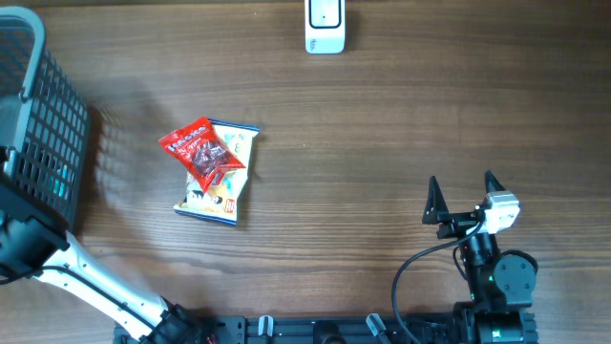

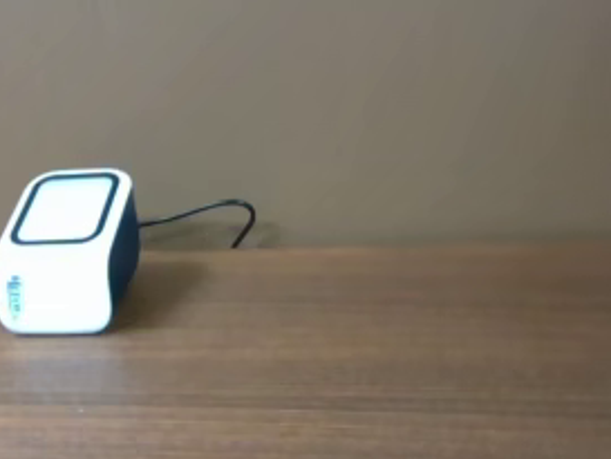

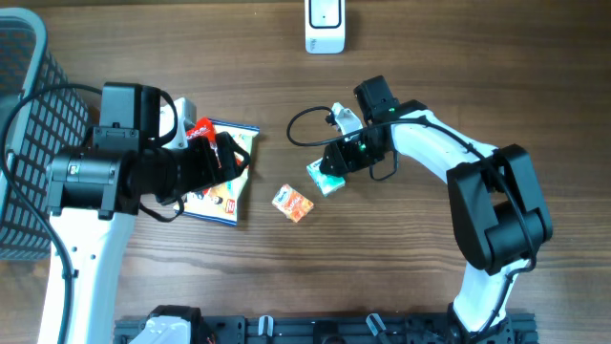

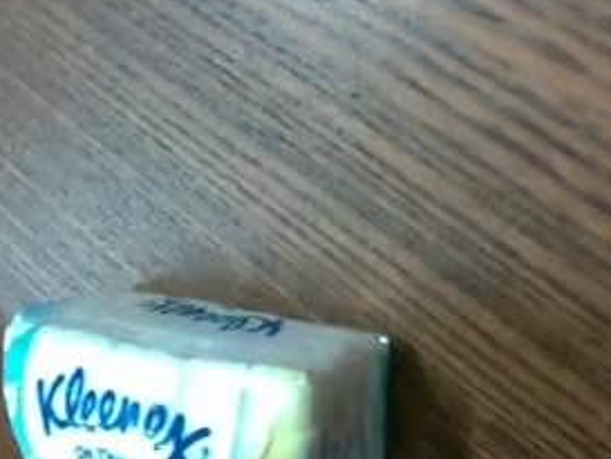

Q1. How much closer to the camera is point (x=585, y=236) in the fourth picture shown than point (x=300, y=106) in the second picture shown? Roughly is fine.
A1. 51 cm.

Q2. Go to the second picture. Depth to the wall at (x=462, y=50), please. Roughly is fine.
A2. 57 cm.

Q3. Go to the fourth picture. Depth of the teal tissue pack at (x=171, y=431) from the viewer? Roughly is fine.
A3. 8 cm.

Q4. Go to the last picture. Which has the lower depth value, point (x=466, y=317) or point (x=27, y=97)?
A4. Point (x=466, y=317).

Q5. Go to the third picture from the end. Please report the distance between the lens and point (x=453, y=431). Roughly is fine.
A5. 39 cm.

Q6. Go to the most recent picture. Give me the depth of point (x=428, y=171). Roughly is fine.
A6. 10 cm.

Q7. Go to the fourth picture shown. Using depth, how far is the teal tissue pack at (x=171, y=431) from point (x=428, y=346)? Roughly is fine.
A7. 4 cm.

